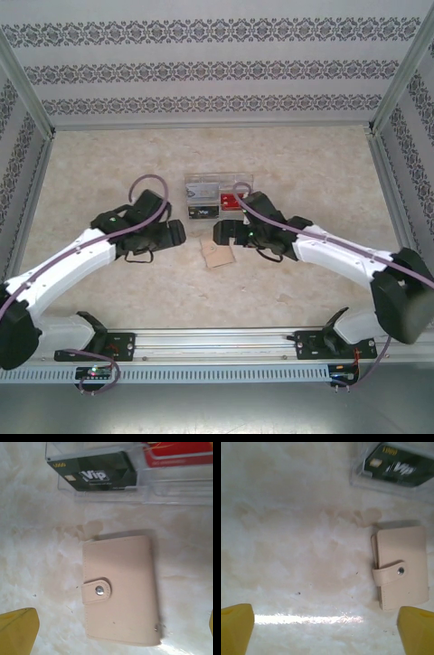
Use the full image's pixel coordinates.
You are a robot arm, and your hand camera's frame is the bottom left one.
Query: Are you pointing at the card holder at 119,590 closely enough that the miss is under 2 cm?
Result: no
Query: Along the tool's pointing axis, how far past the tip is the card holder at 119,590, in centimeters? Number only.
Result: 6.9
